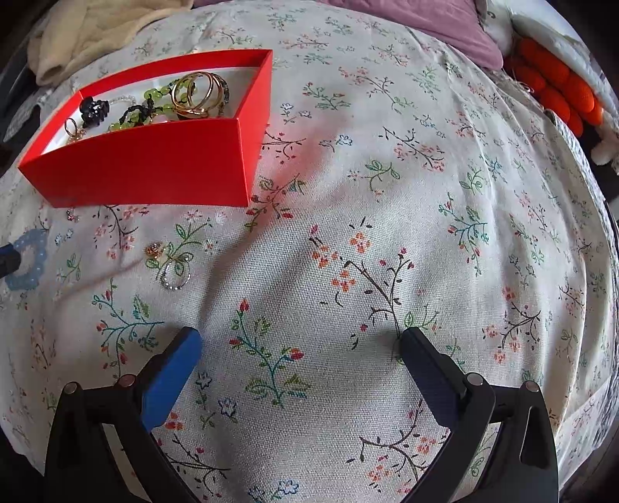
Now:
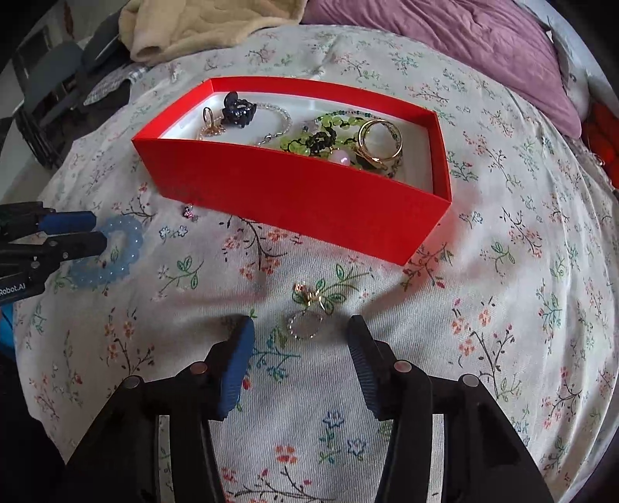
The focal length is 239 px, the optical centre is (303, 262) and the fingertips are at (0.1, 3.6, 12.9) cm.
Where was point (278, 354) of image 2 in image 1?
[145, 323]
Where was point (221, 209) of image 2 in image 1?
[93, 203]
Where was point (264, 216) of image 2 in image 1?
[122, 197]
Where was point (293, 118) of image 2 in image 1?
[137, 102]
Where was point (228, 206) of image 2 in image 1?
[97, 198]
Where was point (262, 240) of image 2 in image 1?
[120, 220]
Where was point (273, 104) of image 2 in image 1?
[125, 95]
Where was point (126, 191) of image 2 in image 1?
[32, 213]
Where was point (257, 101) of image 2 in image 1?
[113, 97]
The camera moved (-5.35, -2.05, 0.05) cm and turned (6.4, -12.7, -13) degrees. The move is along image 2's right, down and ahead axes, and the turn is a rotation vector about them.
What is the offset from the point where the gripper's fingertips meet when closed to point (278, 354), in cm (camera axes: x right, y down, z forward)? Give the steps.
Same point in image 1: (145, 323)
Lens distortion: too large to triangulate
Depth ≈ 11.1 cm
Right of the camera ≈ -1.2 cm
Down from the camera ≈ 4.5 cm
Offset = (right, down, depth) - fingertips = (-1.2, 4.5, 11.1) - (0.1, 3.6, 12.9) = (-1.3, 0.9, -1.8) cm
Between the fingers? yes
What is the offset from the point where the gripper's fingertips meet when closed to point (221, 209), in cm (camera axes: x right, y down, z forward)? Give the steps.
Same point in image 1: (93, 203)
Lens distortion: too large to triangulate
Depth ≈ 14.6 cm
Right of the camera ≈ -5.3 cm
Down from the camera ≈ -3.5 cm
Offset = (right, down, depth) - fingertips = (-5.3, -3.5, 14.6) - (0.1, 3.6, 12.9) = (-5.4, -7.1, 1.7) cm
Between the fingers? no
